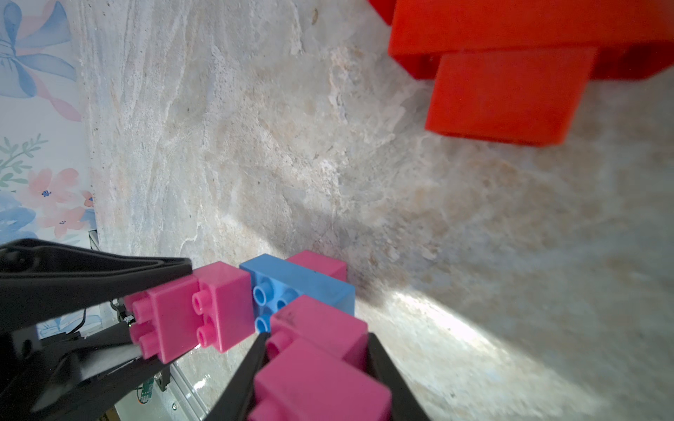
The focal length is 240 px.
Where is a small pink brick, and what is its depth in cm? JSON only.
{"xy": [307, 388], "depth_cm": 6.1}
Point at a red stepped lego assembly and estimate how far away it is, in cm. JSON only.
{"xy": [511, 57], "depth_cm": 5.7}
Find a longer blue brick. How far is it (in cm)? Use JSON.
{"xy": [279, 279], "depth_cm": 11.4}
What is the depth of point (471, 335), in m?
0.102
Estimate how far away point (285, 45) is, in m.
0.134
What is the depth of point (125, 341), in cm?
12.5
